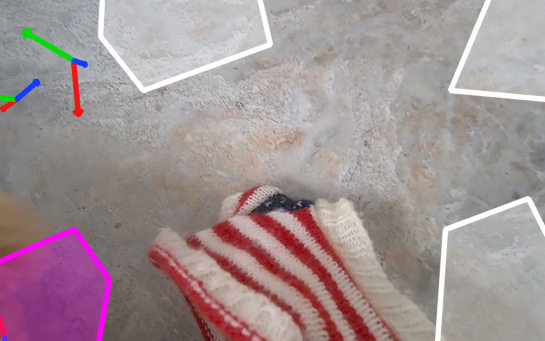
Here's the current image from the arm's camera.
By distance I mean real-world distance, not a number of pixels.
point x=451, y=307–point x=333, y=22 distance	0.19 meters
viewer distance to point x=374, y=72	0.24 meters
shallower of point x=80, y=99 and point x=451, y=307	point x=451, y=307
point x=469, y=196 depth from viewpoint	0.19 meters
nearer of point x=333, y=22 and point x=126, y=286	point x=126, y=286
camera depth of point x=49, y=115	0.27 meters
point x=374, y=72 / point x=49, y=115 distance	0.24 meters
